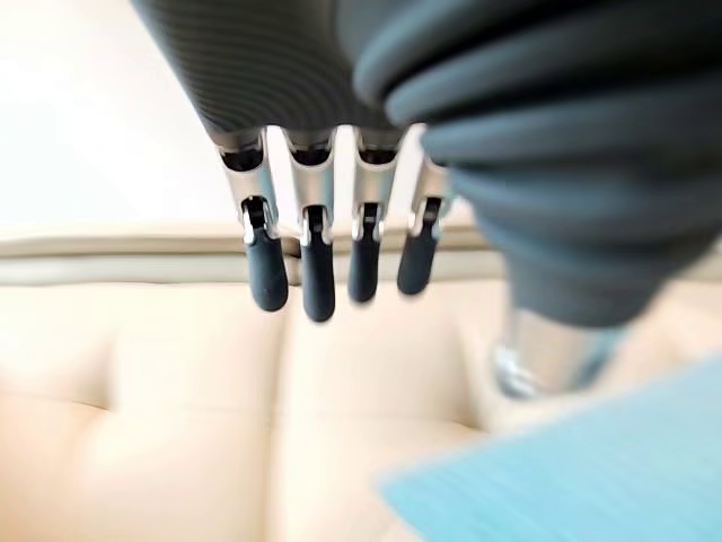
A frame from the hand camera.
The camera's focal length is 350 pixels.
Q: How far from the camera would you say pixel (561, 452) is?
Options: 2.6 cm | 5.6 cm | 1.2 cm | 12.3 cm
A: 12.3 cm
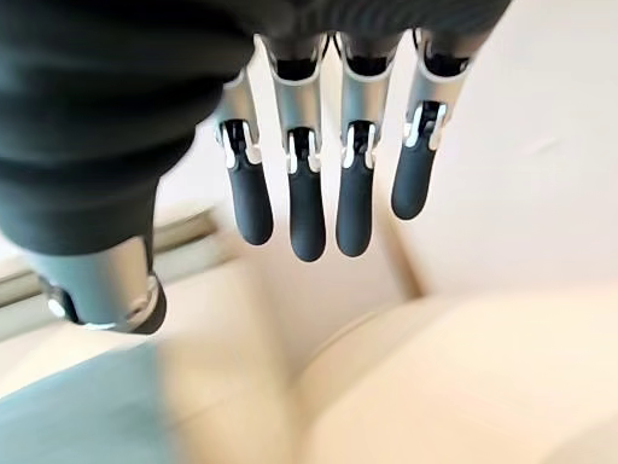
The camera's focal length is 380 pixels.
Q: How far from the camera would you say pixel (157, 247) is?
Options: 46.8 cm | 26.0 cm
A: 46.8 cm
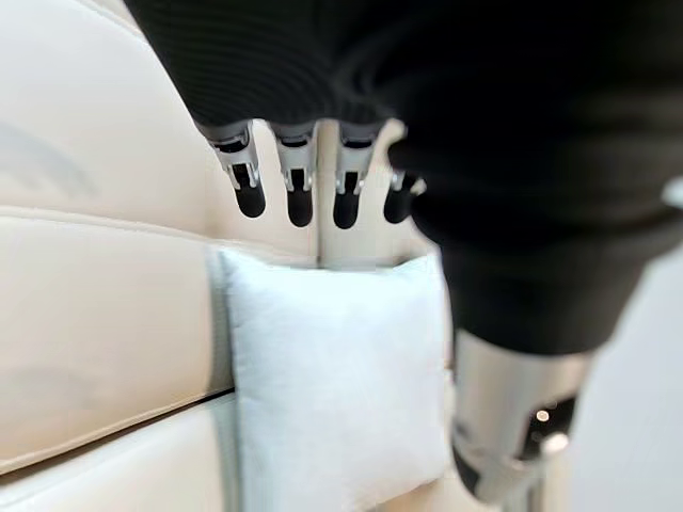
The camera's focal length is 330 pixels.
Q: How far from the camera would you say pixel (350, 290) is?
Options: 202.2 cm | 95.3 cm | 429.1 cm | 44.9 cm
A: 44.9 cm
